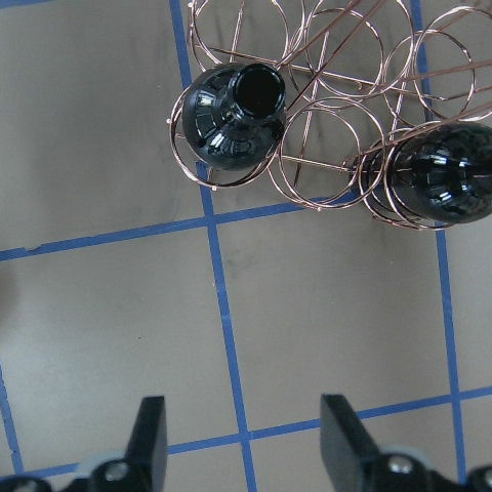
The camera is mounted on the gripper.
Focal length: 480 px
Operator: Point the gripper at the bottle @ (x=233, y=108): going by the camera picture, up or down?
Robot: Looks like up.
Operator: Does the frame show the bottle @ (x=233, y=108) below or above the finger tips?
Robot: In the frame, the bottle @ (x=233, y=108) is above the finger tips.
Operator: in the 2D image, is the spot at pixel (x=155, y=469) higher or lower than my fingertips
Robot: The spot at pixel (x=155, y=469) is lower in the 2D image.
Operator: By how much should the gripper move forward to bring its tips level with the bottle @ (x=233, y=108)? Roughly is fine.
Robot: It's 8 centimetres.
